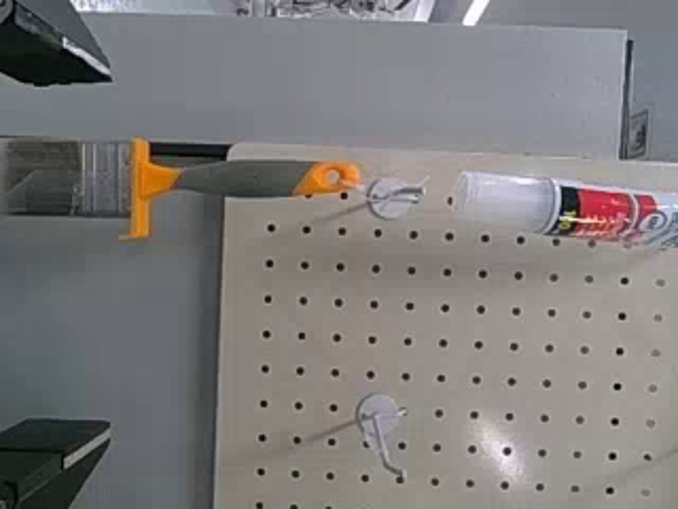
> Distance of point (509, 420) from camera < 50 centimetres?
A: Yes B: No
A: Yes
> What's the camera depth reading for point (475, 170)?
A: 37.5 centimetres B: 138.1 centimetres C: 71.9 centimetres
A: 37.5 centimetres
> What's the straight distance from point (549, 308) over to point (475, 170)?
A: 7.7 centimetres B: 4.6 centimetres C: 12.8 centimetres
C: 12.8 centimetres
> Where along the depth axis is point (210, 478), counting from the camera?
A: 195.3 centimetres B: 40.7 centimetres C: 427.9 centimetres D: 89.1 centimetres
B: 40.7 centimetres
> What's the range from the camera to point (119, 336)?
A: 168.0 centimetres B: 345.7 centimetres C: 81.6 centimetres D: 39.7 centimetres
D: 39.7 centimetres
> What's the depth of point (189, 418) in this frame?
A: 22.3 centimetres B: 40.2 centimetres C: 12.3 centimetres
B: 40.2 centimetres
> Depth estimate for point (549, 308), please.
A: 56.4 centimetres B: 84.5 centimetres C: 37.6 centimetres
C: 37.6 centimetres
